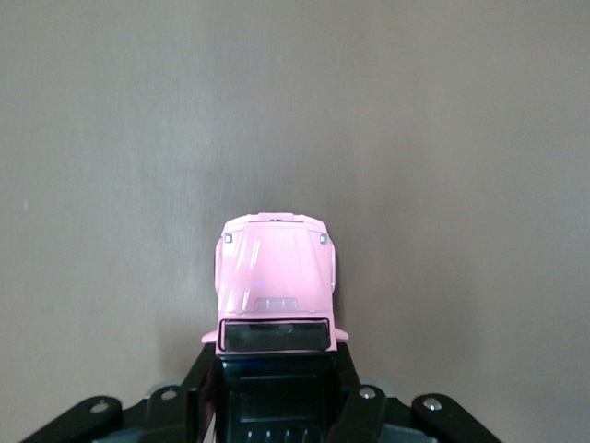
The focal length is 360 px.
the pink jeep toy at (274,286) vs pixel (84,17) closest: the pink jeep toy at (274,286)
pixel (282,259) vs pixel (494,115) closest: pixel (282,259)
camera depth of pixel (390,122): 0.18 m
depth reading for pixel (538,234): 0.18 m
